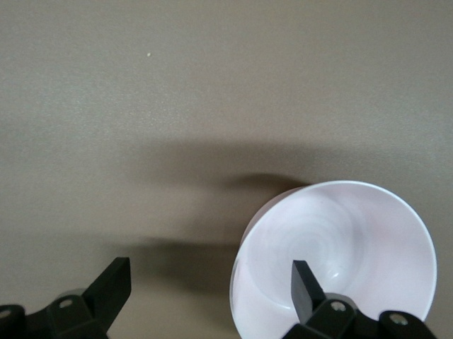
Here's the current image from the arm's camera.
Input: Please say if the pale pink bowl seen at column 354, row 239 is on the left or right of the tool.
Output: It's right for the pale pink bowl seen at column 354, row 239.
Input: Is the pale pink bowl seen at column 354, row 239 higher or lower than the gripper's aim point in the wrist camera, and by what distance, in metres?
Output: Around 0.011 metres up, I think.
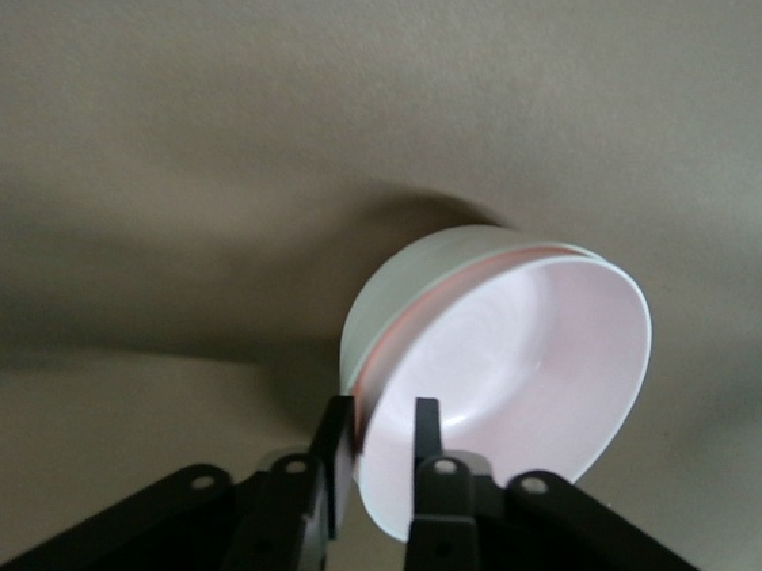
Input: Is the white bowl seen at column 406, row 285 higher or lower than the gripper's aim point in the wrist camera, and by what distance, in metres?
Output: Around 0.051 metres up, I think.
